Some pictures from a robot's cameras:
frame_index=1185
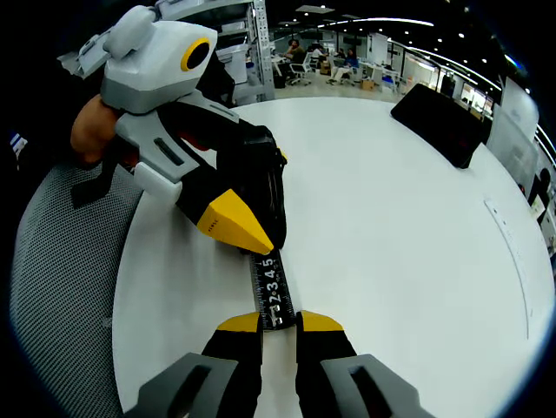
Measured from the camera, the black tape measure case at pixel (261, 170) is 12.9 cm away.
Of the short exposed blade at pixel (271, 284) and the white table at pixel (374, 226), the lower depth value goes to the short exposed blade.
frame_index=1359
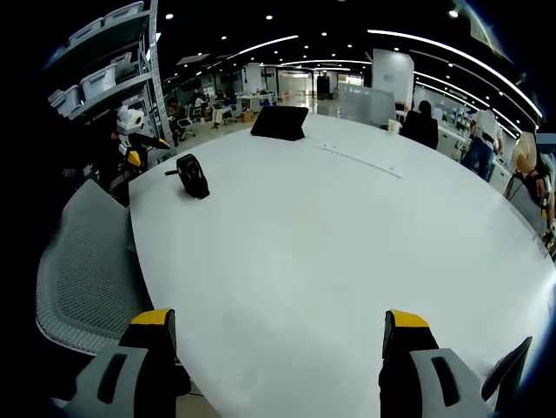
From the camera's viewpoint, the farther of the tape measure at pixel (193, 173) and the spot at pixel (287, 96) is the spot at pixel (287, 96).
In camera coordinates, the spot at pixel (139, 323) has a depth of 6.8 cm.
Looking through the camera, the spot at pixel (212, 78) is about 418.1 cm away.
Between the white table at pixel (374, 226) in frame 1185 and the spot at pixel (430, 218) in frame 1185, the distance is 8.2 cm.
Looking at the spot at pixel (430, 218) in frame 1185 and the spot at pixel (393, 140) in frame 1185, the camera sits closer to the spot at pixel (430, 218) in frame 1185.
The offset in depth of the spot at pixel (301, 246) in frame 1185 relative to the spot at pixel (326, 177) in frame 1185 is -5.5 cm.
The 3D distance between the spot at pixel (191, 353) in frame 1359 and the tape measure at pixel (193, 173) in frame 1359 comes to 34.2 cm.
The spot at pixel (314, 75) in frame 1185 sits 334.0 cm from the camera.
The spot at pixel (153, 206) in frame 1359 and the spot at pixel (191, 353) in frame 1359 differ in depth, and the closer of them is the spot at pixel (191, 353) in frame 1359.
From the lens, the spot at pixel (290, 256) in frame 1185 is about 15.8 cm away.
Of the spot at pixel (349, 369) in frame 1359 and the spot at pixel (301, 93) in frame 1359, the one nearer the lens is the spot at pixel (349, 369) in frame 1359.
